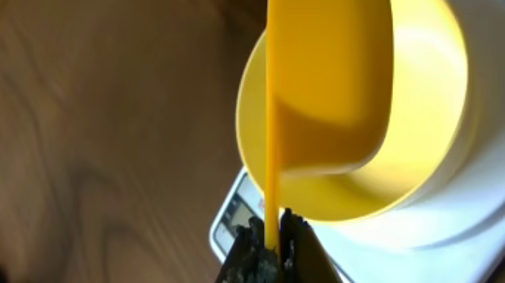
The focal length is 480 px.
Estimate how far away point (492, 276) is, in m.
0.226
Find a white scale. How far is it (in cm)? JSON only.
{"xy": [418, 255], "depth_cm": 22.7}
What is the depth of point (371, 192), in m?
0.227
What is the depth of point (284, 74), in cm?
10.2
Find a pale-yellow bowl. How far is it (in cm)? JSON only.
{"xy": [415, 162], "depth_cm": 21.9}
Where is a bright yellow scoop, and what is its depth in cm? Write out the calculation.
Pixel: (330, 50)
Edge pixels: (267, 97), (391, 100)
Size in pixels = √((391 − 267)² + (100 − 97)²) = 124 px
True size ≈ 2.8 cm
Distance from the camera = focal length × true size ÷ size in pixels = 480 × 2.8 ÷ 124 = 10.8 cm
